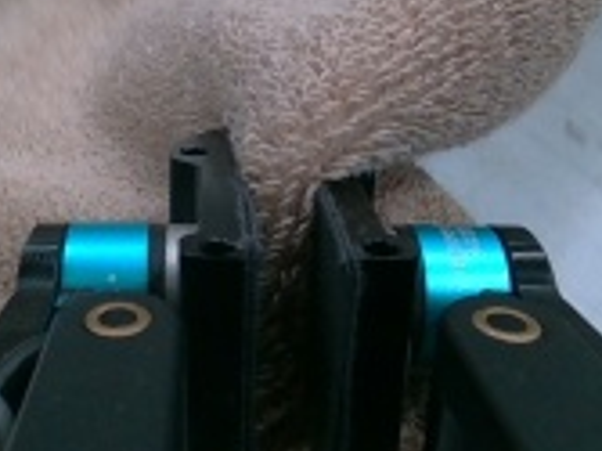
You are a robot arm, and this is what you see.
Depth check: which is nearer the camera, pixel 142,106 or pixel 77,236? pixel 77,236
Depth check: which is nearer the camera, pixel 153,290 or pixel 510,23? pixel 153,290
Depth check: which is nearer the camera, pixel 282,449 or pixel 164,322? pixel 164,322
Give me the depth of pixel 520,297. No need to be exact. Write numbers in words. eighty-four millimetres
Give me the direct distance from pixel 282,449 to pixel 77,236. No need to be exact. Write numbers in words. forty millimetres
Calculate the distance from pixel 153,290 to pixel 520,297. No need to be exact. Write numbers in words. thirty-eight millimetres
